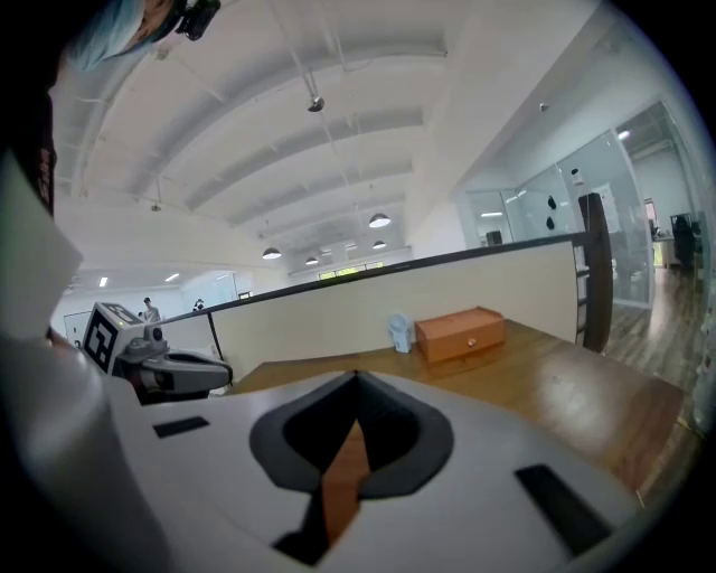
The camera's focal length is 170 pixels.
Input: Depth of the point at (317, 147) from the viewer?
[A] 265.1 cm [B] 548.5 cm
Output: [A]
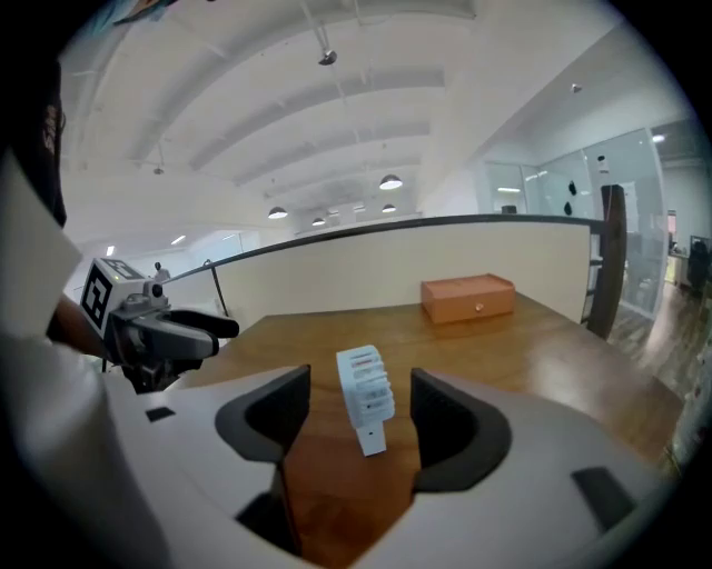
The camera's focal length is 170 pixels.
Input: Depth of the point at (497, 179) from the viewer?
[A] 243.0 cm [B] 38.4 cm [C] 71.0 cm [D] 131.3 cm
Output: [A]
